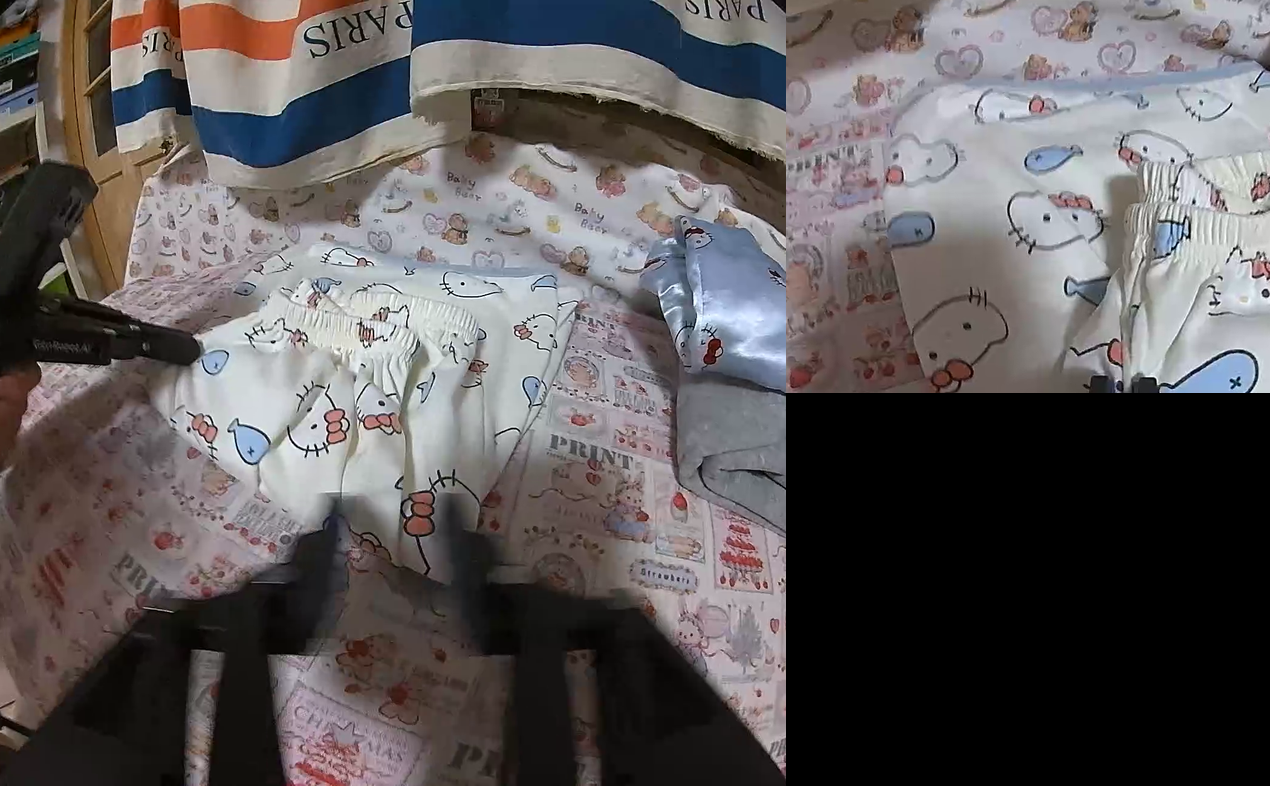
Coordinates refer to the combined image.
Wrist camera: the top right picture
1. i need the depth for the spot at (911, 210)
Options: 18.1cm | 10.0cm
18.1cm
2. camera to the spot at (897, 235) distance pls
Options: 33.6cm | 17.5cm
17.5cm
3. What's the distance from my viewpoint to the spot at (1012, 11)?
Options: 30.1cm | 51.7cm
30.1cm
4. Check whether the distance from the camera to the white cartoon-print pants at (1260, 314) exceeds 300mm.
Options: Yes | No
No
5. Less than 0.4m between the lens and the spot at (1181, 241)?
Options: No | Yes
Yes
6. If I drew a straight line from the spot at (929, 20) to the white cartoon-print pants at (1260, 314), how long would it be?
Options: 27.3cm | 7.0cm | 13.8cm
27.3cm
